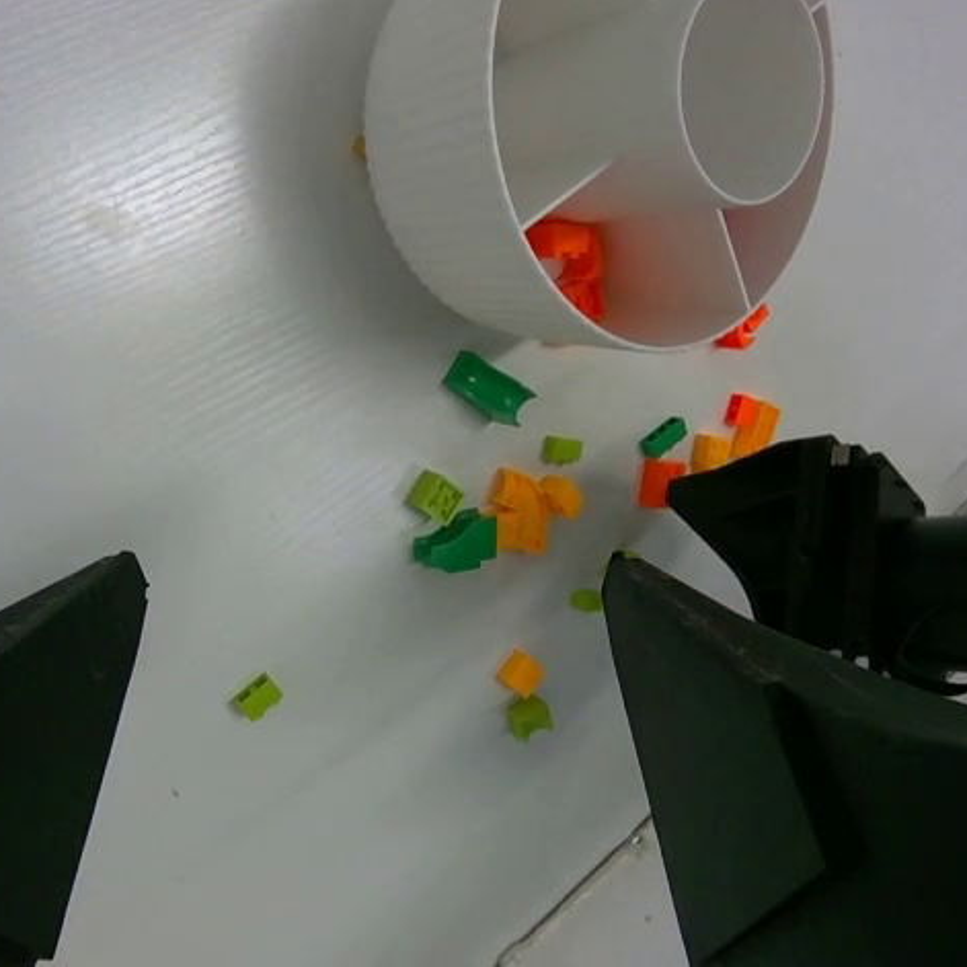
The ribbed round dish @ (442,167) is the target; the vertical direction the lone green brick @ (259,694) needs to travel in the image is up.
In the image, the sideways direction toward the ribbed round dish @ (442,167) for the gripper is right.
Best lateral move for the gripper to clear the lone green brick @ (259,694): right.
